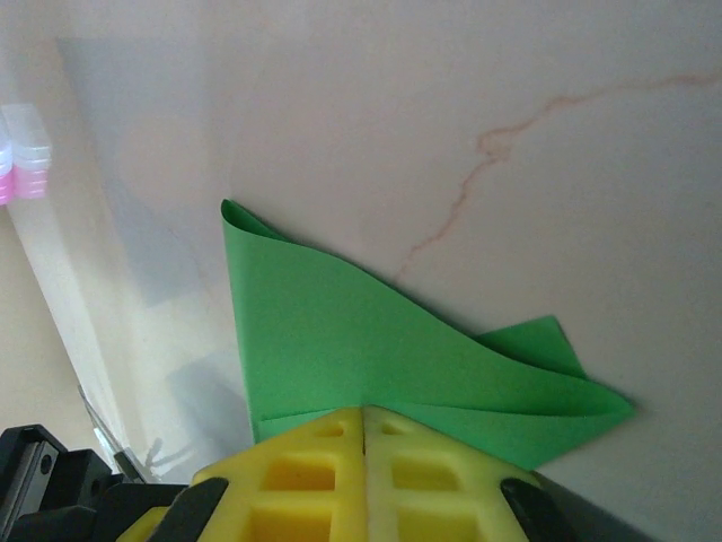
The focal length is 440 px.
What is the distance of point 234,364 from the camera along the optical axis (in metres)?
0.145

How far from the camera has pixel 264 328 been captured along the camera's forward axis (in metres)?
0.106

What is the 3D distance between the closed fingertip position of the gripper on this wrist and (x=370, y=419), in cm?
1.2

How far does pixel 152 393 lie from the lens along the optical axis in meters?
0.264

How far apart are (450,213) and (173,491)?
0.131 meters

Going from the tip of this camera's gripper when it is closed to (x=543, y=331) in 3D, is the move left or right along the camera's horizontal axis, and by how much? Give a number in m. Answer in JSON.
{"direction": "right", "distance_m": 0.023}

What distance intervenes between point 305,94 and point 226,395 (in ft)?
0.397

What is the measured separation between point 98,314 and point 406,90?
0.324 meters

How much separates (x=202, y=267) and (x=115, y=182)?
0.071m

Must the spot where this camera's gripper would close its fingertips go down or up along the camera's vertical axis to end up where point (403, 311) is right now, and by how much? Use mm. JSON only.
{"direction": "up", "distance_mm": 27}

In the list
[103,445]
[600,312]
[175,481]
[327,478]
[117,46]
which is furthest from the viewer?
[103,445]

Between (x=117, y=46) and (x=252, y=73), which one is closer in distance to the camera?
(x=252, y=73)

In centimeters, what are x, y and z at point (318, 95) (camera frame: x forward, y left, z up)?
(7.4, 0.7, 2.9)

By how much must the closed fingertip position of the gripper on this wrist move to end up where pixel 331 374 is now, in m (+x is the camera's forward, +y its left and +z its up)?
(0.001, 0.007, 0.012)

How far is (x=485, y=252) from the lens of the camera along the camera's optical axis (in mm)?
60

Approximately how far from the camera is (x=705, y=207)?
0.134ft

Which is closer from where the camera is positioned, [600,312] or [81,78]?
[600,312]

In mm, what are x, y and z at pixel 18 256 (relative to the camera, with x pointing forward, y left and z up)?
(593, 460, 19)

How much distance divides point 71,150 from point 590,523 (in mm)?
246

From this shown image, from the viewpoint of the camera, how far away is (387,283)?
0.252 feet

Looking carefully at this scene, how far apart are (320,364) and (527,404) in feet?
0.153

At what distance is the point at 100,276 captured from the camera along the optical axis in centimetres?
26.0

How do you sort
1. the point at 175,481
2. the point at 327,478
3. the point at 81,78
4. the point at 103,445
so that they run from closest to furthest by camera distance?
the point at 327,478 < the point at 81,78 < the point at 175,481 < the point at 103,445

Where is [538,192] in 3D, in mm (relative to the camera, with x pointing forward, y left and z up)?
(52, -21, 9)

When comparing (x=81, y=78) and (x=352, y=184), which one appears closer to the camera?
(x=352, y=184)

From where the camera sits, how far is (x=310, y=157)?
81 millimetres

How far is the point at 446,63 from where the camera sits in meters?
0.055
